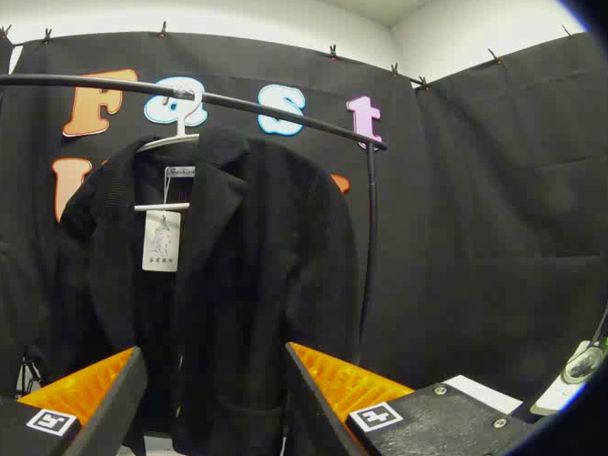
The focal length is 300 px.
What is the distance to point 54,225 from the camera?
801 millimetres

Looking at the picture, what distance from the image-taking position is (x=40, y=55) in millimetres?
687

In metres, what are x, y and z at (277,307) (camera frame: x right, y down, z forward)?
(-0.027, 0.104, 0.327)

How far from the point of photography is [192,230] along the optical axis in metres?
0.295

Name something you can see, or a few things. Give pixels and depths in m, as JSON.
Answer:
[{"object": "black jacket", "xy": [216, 288], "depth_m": 0.336}]

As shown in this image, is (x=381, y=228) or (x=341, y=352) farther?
(x=381, y=228)

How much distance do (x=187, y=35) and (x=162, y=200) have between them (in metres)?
1.184

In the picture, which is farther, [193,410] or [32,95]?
[32,95]

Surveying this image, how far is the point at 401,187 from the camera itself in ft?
4.573

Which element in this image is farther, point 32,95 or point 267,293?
point 32,95

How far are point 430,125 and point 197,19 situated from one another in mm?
1631

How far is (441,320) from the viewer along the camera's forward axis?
1.382 meters

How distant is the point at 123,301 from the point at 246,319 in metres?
0.156

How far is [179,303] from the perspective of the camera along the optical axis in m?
0.296

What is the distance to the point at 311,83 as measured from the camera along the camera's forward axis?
1.233 meters

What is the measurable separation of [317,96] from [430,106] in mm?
742

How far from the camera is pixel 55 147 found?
2.539ft

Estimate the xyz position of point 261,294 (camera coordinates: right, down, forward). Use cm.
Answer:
(-4.6, 8.8, 32.8)
